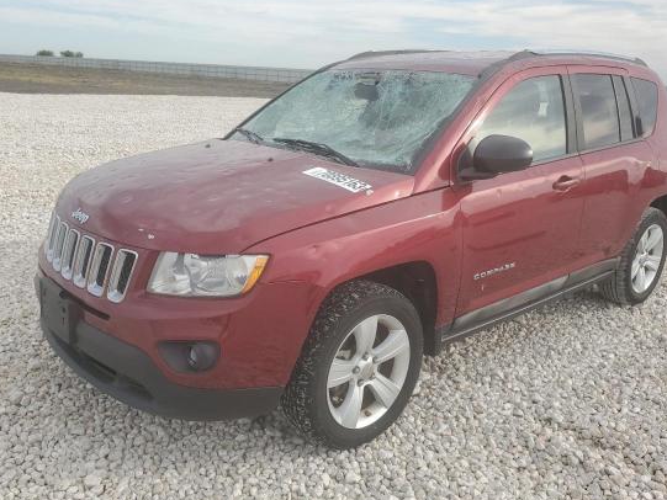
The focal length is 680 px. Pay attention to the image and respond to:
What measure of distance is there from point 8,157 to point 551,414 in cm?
929

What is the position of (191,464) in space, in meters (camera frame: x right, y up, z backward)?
(-0.65, -0.98, -3.07)

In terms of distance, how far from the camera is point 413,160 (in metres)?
3.33

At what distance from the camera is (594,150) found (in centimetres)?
432

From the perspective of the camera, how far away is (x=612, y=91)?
4.65m

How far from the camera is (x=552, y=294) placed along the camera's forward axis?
4243 millimetres

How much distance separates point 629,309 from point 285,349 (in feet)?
11.4

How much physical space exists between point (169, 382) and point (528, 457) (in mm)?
1762

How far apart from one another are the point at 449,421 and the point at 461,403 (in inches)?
8.5

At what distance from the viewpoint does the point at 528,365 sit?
13.9ft

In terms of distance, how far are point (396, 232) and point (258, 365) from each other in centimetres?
86

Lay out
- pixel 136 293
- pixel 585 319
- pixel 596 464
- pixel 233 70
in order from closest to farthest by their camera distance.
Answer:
pixel 136 293, pixel 596 464, pixel 585 319, pixel 233 70

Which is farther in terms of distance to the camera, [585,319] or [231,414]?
[585,319]

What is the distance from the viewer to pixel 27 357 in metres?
3.94

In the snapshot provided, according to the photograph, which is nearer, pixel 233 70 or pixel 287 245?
pixel 287 245

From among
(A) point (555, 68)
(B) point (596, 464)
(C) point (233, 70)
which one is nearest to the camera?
(B) point (596, 464)

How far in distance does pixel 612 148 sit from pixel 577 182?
62 centimetres

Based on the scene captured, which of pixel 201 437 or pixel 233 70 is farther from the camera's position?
pixel 233 70

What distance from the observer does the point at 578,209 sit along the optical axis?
4120 millimetres

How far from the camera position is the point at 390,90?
3872 mm

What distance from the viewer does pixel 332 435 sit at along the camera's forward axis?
10.1ft

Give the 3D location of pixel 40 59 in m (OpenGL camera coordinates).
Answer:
(-27.25, 17.69, -63.18)

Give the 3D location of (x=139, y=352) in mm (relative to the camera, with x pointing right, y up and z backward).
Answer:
(-774, -412, -2702)
